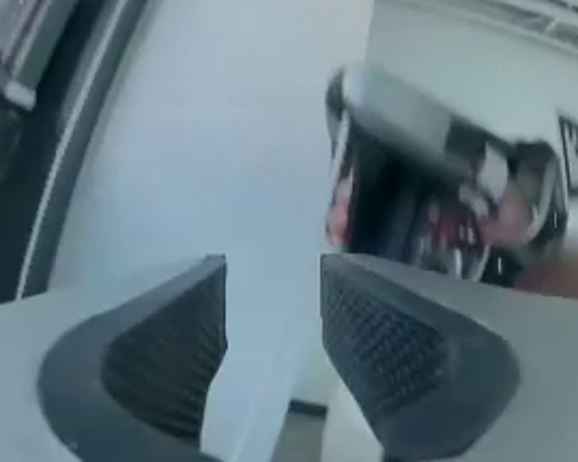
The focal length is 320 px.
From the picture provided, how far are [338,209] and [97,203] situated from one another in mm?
207

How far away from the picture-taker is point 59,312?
7.7 centimetres

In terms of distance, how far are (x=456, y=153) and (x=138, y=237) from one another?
0.241 m

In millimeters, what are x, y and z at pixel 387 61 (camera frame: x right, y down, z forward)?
(611, -955, 1695)

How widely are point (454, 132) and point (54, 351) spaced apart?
17.1 cm

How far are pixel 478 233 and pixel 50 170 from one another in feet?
1.013

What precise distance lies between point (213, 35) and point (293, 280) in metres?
0.224

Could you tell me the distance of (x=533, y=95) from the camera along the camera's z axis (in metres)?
1.725

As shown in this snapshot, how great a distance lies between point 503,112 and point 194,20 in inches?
83.37

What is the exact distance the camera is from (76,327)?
72 mm

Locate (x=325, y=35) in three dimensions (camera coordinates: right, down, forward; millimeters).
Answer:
(36, -168, 249)

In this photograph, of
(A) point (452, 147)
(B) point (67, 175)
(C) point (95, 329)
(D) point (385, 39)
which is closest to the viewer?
(C) point (95, 329)

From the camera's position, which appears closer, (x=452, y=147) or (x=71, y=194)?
(x=452, y=147)

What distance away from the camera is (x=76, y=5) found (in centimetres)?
20.3

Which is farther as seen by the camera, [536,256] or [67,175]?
[67,175]

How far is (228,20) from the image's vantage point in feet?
0.815

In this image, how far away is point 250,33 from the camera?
0.818 feet

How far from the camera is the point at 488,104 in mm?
1736

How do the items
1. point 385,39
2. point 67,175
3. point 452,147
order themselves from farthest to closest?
point 385,39 → point 67,175 → point 452,147

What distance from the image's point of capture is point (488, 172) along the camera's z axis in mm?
159

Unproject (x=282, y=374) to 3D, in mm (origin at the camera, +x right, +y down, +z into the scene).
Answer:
(-4, 115, 271)

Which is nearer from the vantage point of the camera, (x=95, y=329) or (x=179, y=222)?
(x=95, y=329)

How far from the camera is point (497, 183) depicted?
0.163 meters
